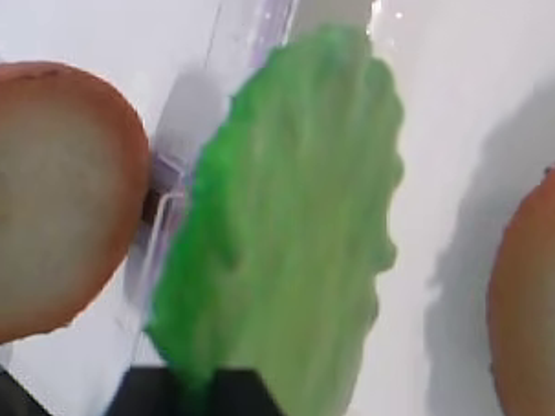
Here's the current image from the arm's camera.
Operator: Who is nearer to the camera, the surface at (x=79, y=372) or the surface at (x=403, y=22)?
Robot: surface at (x=403, y=22)
Operator: Less than 16 cm between the lens and the surface at (x=391, y=283)?
Robot: nope
Operator: the depth at the surface at (x=218, y=279)? (Unit: centimetres) Number only.
Robot: 12.3
Operator: What's the camera's distance to the surface at (x=101, y=393)? (Unit: centimetres) Number only.
Robot: 34.5
